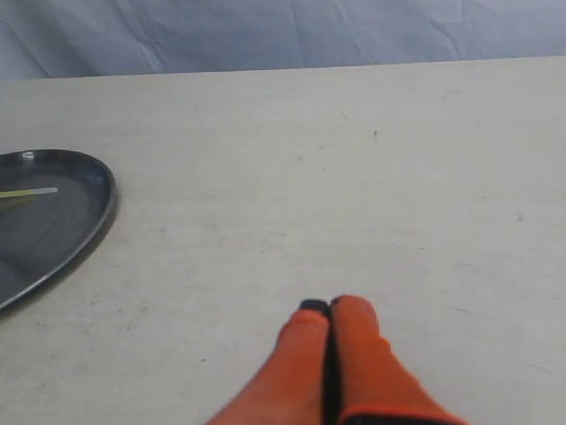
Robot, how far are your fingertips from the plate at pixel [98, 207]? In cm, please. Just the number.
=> 39.9
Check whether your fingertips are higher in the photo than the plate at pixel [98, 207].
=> no
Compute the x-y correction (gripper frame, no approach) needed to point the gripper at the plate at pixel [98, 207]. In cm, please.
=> 20.4 to the left, 9.5 down
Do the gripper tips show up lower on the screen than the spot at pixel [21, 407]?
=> no
